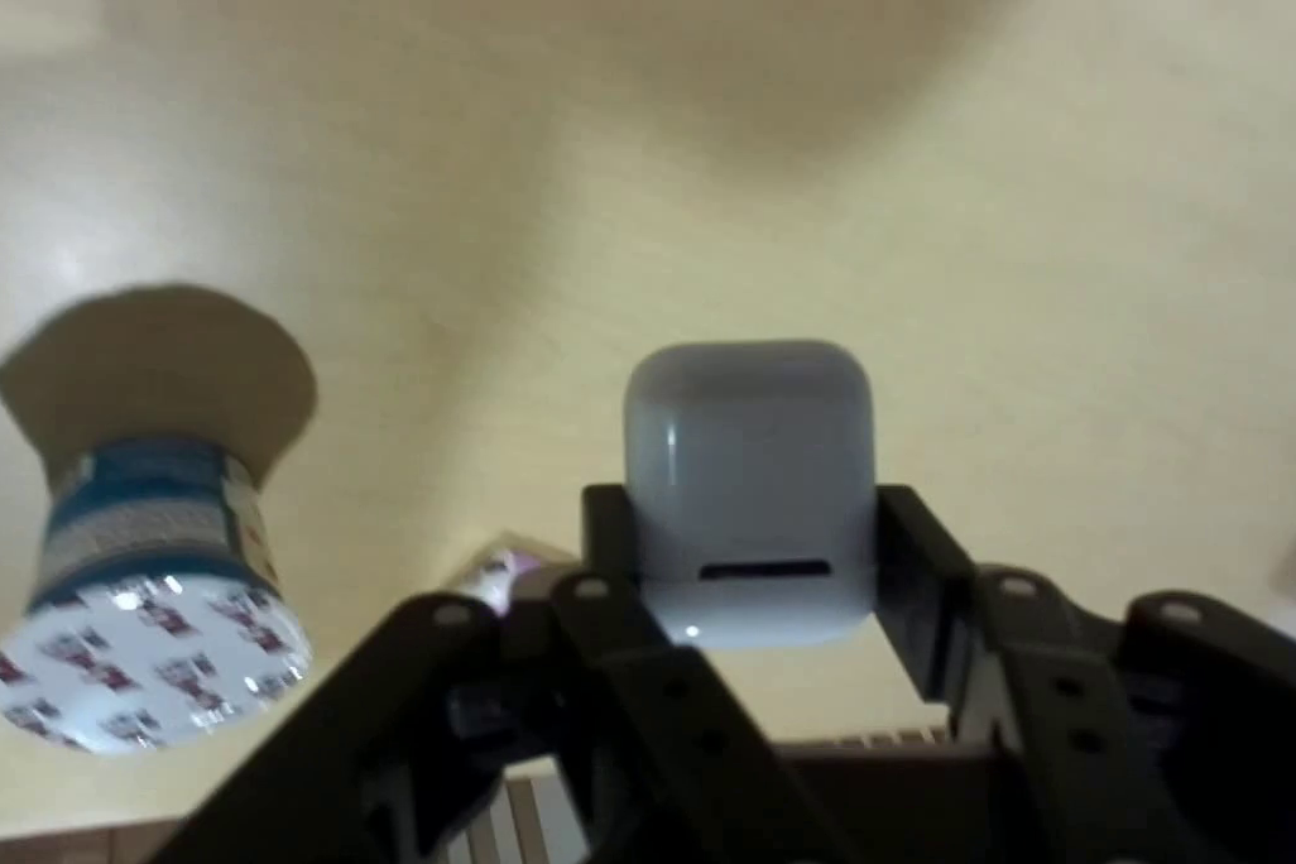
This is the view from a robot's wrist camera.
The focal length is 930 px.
Prompt: How wide is the white case, so I know how far to open the claw? Answer in a sentence.
Response: The span of the white case from edge to edge is 1.7in.

